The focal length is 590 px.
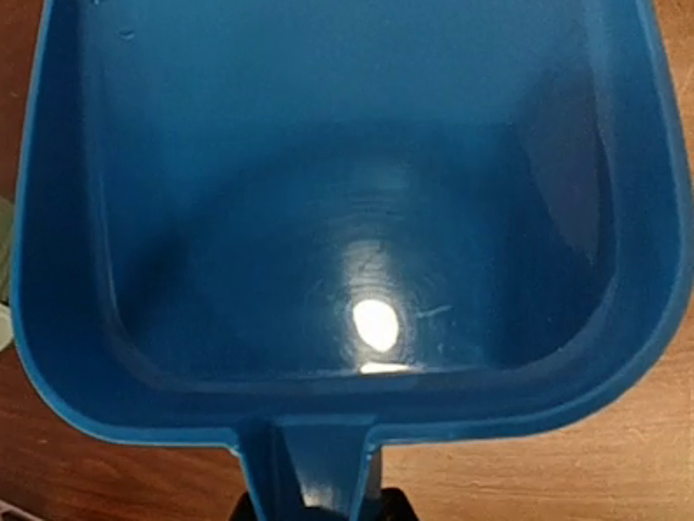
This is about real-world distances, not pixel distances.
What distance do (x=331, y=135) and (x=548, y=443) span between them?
223 millimetres

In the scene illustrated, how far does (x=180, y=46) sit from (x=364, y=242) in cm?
5.6

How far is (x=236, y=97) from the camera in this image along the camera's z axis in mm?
111

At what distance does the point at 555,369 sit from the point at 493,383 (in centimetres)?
1.0

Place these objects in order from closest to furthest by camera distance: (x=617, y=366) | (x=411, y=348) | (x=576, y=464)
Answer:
1. (x=617, y=366)
2. (x=411, y=348)
3. (x=576, y=464)

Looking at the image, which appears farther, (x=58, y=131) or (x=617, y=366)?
(x=58, y=131)

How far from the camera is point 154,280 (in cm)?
11.3

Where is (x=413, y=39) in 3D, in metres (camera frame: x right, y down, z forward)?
(0.013, -0.041, 0.106)

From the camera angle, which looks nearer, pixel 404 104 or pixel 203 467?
pixel 404 104

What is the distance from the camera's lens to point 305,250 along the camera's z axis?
0.108m

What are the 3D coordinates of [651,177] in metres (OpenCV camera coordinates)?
(0.047, -0.012, 0.083)

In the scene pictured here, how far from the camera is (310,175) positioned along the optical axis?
0.354 ft

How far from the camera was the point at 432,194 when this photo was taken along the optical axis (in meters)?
0.104

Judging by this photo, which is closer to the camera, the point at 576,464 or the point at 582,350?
the point at 582,350

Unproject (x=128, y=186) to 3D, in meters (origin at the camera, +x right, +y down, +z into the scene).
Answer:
(-0.045, -0.015, 0.115)

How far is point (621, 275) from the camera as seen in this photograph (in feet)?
0.302

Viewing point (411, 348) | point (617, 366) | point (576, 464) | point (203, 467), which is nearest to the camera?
point (617, 366)

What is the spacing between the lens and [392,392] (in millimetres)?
97

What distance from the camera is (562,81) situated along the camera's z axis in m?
0.100

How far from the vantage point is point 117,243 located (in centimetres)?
11.5

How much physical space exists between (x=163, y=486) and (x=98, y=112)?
14.51 inches

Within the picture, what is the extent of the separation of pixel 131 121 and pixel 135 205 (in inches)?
0.70
